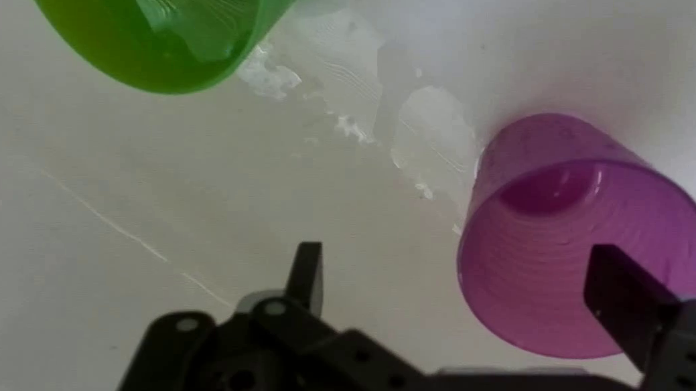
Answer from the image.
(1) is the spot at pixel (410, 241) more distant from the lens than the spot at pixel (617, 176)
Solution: yes
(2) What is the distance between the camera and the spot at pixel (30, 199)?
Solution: Around 29.9 cm.
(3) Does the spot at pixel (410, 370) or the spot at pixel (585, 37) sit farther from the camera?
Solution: Looks like the spot at pixel (585, 37).
